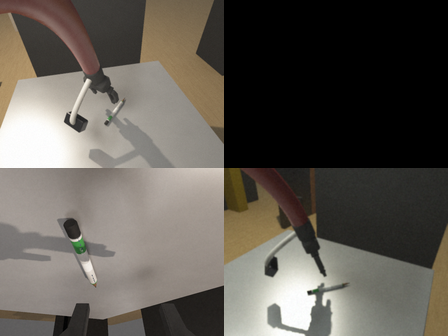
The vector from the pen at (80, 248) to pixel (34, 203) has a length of 0.049 m.
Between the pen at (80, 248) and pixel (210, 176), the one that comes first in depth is pixel (210, 176).
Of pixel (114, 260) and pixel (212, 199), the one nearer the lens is pixel (212, 199).
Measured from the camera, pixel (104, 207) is 0.101 m away.
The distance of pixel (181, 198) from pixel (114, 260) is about 0.091 m.
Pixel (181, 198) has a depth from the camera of 0.100 m.
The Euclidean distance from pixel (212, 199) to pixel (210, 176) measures 0.020 m.
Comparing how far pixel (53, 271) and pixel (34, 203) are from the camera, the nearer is pixel (34, 203).
